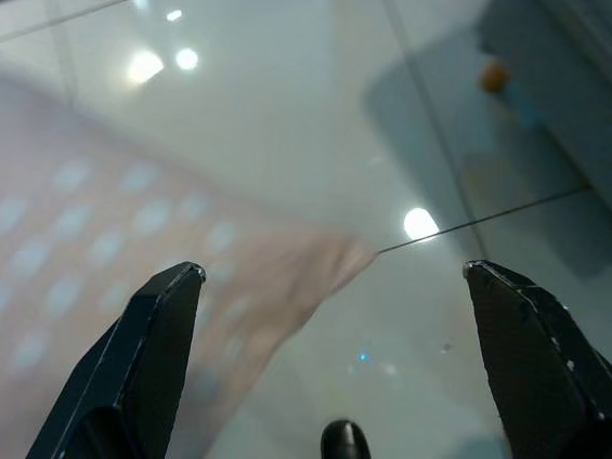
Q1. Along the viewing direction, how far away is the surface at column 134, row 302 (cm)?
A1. ~8.4 centimetres

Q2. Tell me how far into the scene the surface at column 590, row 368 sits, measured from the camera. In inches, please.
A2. ~2.8 inches

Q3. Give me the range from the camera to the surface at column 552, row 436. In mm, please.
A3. ~75 millimetres

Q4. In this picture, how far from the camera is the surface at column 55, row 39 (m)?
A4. ~0.849 metres

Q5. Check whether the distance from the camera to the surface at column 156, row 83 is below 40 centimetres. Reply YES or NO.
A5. NO

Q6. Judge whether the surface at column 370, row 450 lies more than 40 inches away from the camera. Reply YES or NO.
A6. NO

